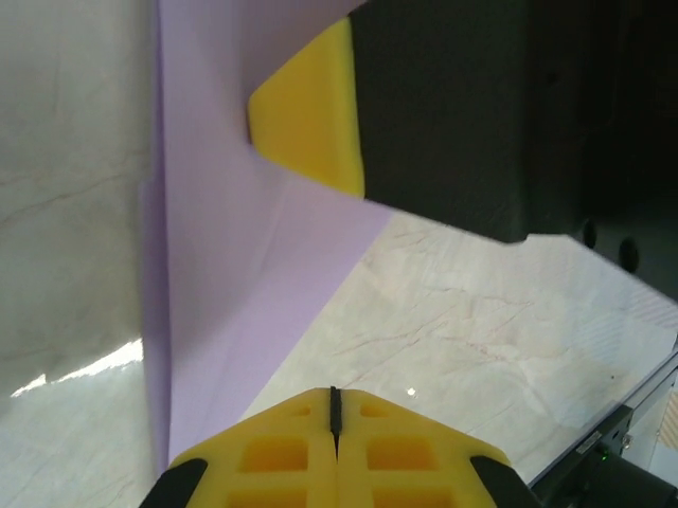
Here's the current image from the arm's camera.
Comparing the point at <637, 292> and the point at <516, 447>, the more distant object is the point at <637, 292>.
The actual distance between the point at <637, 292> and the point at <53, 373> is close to 438 millimetres.
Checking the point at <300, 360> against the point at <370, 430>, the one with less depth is the point at <370, 430>.
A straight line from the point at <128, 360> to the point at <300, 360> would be 56 millimetres long.
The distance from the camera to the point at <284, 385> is 141 millimetres.
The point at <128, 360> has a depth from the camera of 107 millimetres.
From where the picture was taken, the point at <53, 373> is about 97 millimetres away.
